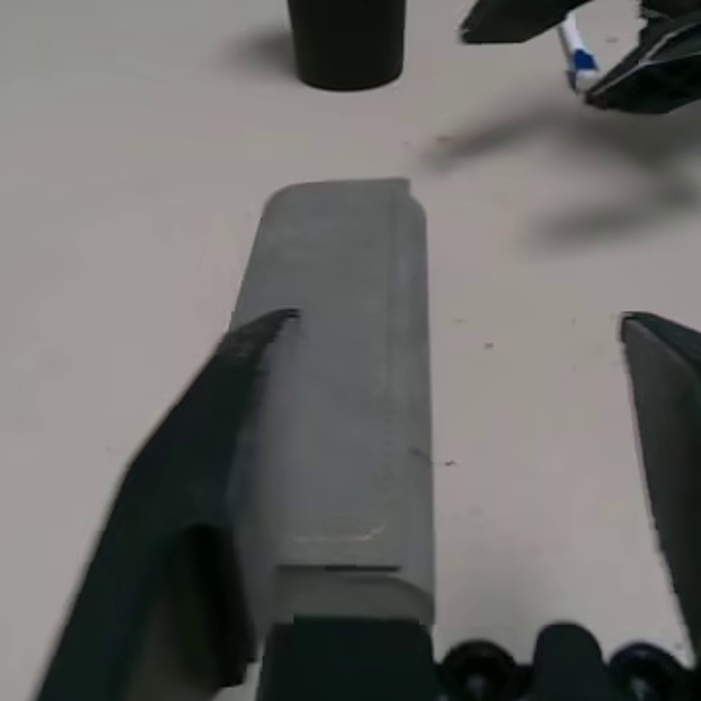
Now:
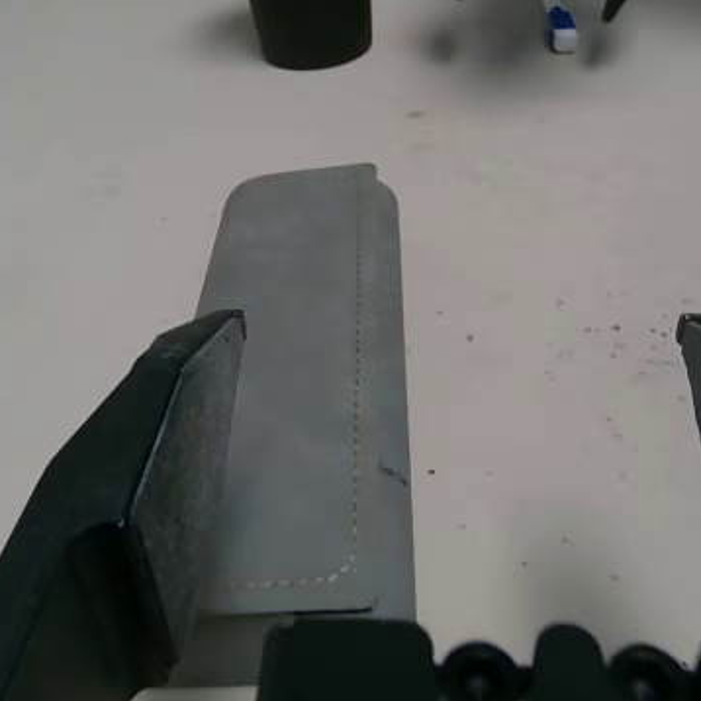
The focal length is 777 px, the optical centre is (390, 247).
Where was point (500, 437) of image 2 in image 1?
[514, 435]
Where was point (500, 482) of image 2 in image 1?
[513, 475]
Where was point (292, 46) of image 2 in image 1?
[326, 68]
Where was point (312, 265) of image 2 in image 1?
[347, 265]
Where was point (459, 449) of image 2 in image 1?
[476, 443]
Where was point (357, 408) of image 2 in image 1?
[387, 394]
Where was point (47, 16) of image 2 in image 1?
[92, 24]
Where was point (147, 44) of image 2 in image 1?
[188, 56]
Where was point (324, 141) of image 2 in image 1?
[355, 158]
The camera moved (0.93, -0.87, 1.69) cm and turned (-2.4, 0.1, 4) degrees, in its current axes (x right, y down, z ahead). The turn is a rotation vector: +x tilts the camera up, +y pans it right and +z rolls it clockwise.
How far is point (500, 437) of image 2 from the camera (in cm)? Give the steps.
Match in image 1: (514, 435)
Lens distortion: small
With the camera's turn undone = (514, 435) rotated by (2.4, -0.1, -4) degrees = (523, 392)
Shift in y = 392 - 437 = -45 px
Pixels from centre = 392 - 247 = 145 px
Depth = (focal length * move down - pixels from centre * move ahead) / shift = (777 * (-0.87) - 145 * 1.69) / (-45) = (-675.99 - 245.05) / (-45) = -921.04 / (-45) = 20.5 cm
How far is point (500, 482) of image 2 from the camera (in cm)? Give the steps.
Match in image 1: (513, 475)
Lens distortion: small
With the camera's turn undone = (513, 475) rotated by (2.4, -0.1, -4) degrees = (525, 431)
Shift in y = 431 - 482 = -51 px
Pixels from centre = 431 - 247 = 184 px
Depth = (focal length * move down - pixels from centre * move ahead) / shift = (777 * (-0.87) - 184 * 1.69) / (-51) = (-675.99 - 310.96) / (-51) = -986.95 / (-51) = 19.4 cm
